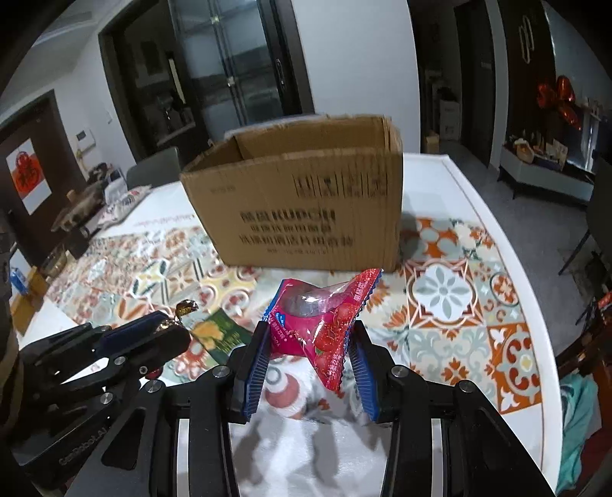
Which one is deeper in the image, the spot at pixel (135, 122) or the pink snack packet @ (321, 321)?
The spot at pixel (135, 122) sits farther back.
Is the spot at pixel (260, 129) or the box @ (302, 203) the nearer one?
The box @ (302, 203) is the nearer one.
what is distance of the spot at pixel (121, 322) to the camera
About 0.286 meters.
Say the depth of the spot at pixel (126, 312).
Maybe 0.299 meters.
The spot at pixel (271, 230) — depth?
0.254 meters.
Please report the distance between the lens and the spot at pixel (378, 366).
Approximately 0.077 meters.
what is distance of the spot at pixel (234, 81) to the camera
Estimated at 1.104 meters.
